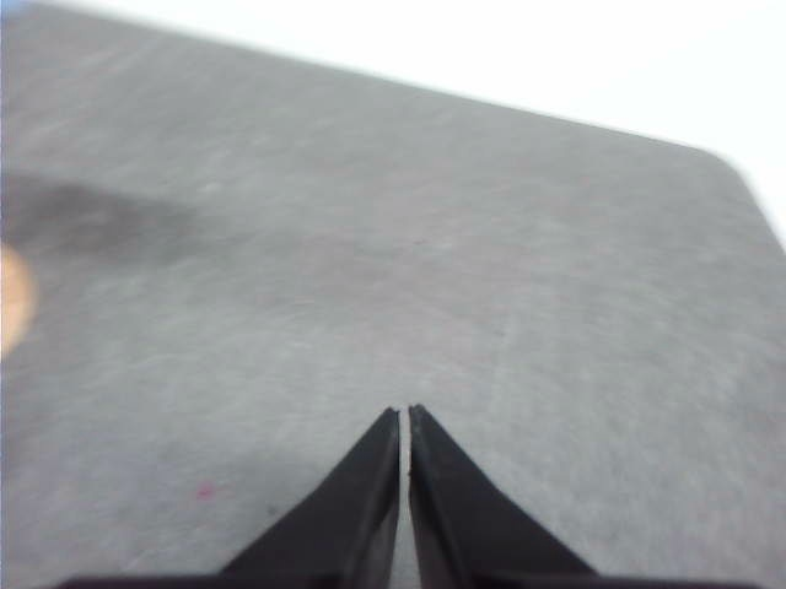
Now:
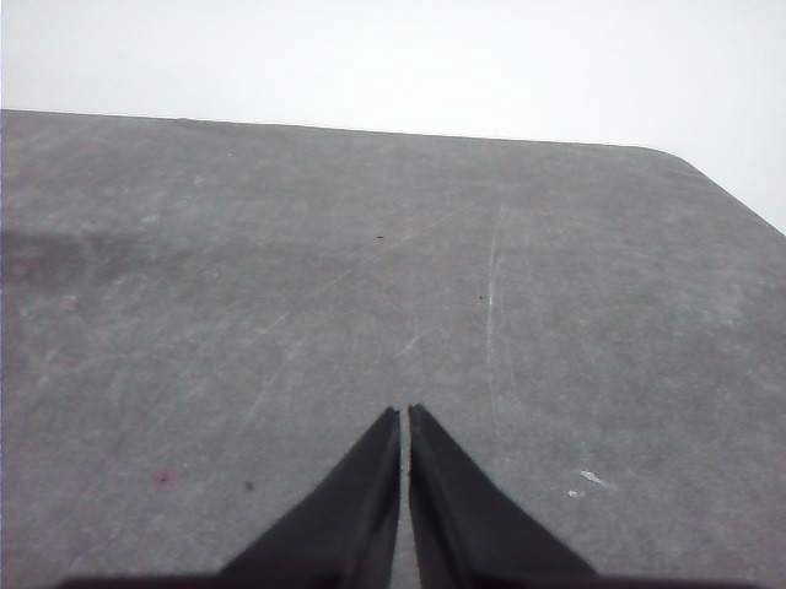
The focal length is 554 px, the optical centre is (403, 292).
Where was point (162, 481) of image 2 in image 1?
[205, 493]
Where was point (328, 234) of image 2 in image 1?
[371, 232]
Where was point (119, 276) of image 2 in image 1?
[178, 259]
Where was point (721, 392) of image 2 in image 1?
[690, 475]
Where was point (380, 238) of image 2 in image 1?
[419, 244]
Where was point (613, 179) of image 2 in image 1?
[663, 194]
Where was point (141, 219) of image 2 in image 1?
[200, 187]
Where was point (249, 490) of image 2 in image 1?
[272, 514]
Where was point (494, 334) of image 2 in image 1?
[503, 378]
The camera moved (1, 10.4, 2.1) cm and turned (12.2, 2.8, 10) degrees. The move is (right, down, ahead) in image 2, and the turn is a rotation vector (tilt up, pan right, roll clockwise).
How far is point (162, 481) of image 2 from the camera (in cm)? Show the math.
Same point in image 1: (205, 493)
Lens distortion: small
Without the rotation = (205, 493) rotated by (-12.2, -2.8, -10) degrees = (203, 685)
Shift in y = 685 - 481 = 204 px
Pixels from centre = 685 - 292 = 393 px
Depth = (focal length * move down - pixels from centre * move ahead) / shift = (554 * 10.4 - 393 * 2.1) / 204 = (5761.6 - 825.3) / 204 = 4936.3 / 204 = 24.2 cm
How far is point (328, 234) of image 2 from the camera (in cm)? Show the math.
Same point in image 1: (371, 232)
Lens distortion: small
Without the rotation = (371, 232) rotated by (-12.2, -2.8, -10) degrees = (344, 359)
Shift in y = 359 - 234 = 125 px
Pixels from centre = 359 - 292 = 67 px
Depth = (focal length * move down - pixels from centre * move ahead) / shift = (554 * 10.4 - 67 * 2.1) / 125 = (5761.6 - 140.7) / 125 = 5620.9 / 125 = 45.0 cm
